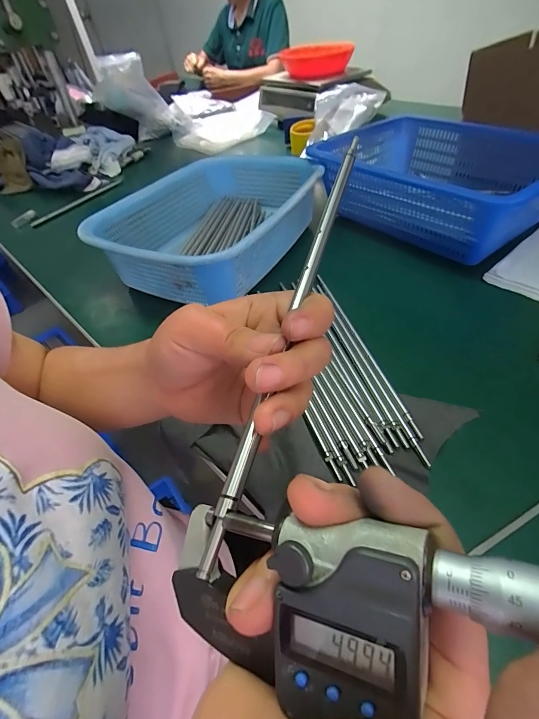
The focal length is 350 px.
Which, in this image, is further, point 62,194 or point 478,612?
point 62,194

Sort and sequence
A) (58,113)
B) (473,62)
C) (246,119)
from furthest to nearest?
(58,113) > (246,119) > (473,62)

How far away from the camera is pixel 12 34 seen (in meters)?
0.922

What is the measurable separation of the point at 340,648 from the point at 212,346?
12.5 centimetres

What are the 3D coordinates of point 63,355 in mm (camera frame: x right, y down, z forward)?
(-167, -3, 303)

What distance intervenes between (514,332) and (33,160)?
101.9 centimetres

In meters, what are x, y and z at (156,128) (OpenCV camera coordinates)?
(-0.300, -0.624, 1.006)

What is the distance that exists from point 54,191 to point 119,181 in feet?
0.447

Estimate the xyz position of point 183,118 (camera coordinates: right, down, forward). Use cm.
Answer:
(-23.0, -66.4, 101.9)

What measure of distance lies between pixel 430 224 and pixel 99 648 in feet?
1.765

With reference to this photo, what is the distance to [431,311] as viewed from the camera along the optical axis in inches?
19.88

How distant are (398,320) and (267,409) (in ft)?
1.508

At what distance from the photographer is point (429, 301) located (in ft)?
1.652

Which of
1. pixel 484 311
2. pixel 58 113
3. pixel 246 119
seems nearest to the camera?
pixel 484 311

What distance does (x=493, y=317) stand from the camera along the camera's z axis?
44.5 cm

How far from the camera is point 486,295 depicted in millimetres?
444

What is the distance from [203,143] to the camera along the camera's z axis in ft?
2.990

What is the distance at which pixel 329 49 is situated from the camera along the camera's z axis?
84.8 centimetres

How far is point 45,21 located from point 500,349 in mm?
1320

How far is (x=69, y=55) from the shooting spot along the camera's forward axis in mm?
1271

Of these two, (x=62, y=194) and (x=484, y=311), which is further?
(x=62, y=194)

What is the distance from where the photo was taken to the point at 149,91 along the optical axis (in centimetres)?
96.6

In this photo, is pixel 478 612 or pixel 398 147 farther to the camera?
pixel 398 147
